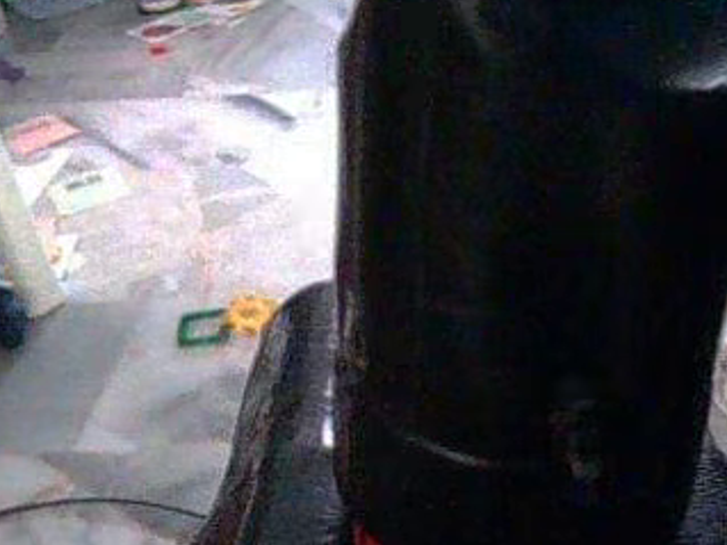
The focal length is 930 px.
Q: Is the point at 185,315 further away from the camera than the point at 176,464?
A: Yes
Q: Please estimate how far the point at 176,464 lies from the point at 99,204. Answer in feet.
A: 2.1 ft
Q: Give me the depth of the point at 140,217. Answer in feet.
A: 5.1 ft
